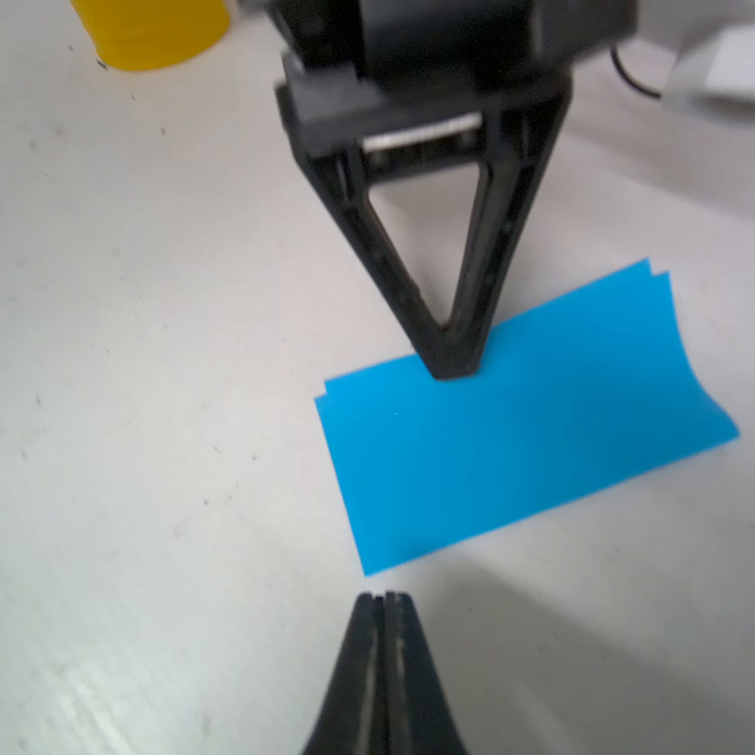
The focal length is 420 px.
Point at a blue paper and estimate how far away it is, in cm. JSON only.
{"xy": [582, 404], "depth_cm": 14.0}
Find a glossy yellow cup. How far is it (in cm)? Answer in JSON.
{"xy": [146, 35], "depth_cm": 25.4}
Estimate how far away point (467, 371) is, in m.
0.141
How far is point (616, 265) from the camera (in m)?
0.166
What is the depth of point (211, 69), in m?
0.263
